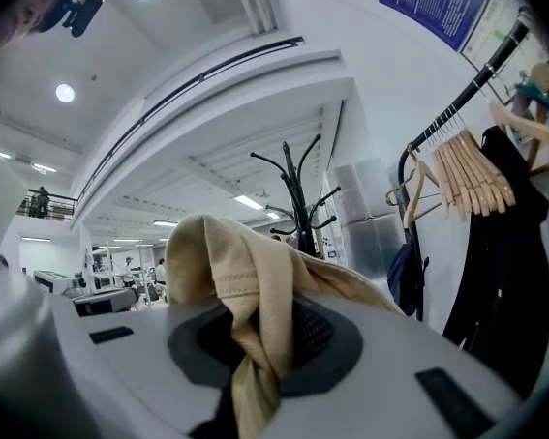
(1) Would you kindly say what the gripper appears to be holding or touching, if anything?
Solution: The gripper appears to be holding or touching a piece of draped cloth in a beige or tan colour.
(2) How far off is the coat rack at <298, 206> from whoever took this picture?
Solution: 56.2 centimetres
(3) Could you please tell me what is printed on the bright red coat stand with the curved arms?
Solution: The coat stand with the curved arms is actually black rather than red, and no print can be seen on it.
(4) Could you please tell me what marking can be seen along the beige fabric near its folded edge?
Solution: A line of stitching can be seen along the beige fabric.
